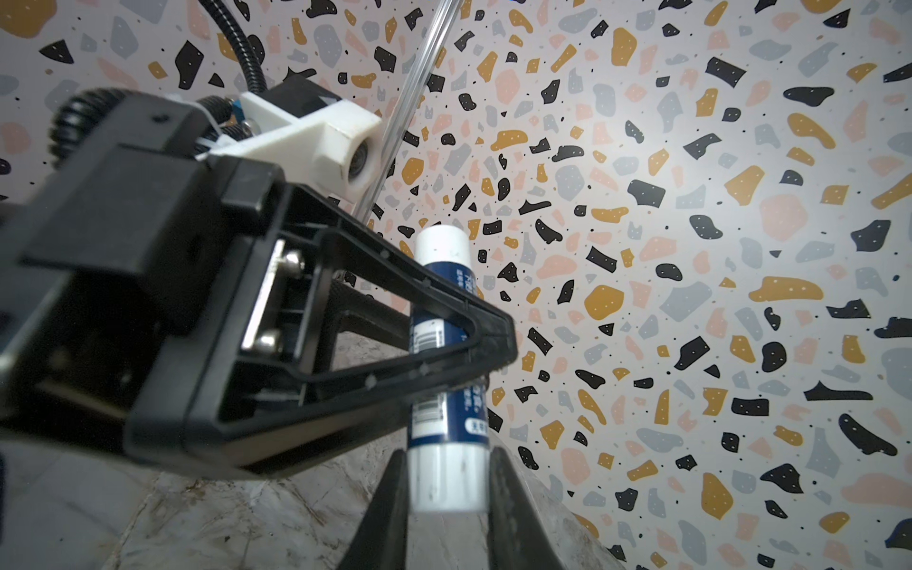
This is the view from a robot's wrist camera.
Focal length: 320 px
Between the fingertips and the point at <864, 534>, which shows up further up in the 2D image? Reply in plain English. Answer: The fingertips are further up in the 2D image.
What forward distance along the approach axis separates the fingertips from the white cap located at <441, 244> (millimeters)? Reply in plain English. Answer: Only counting the approach direction, the white cap located at <441, 244> is forward of the fingertip plane by 53 mm.
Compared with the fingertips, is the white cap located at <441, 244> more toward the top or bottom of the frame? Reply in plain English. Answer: The white cap located at <441, 244> is nearer the top of the frame than the fingertips.
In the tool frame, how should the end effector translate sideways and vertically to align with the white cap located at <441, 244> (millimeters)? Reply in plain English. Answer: Aligning the claw with the white cap located at <441, 244> in gripper coordinates takes 1 mm left and 45 mm up.
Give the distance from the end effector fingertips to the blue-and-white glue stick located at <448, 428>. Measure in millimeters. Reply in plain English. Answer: From the end effector fingertips to the blue-and-white glue stick located at <448, 428> it is 13 mm.
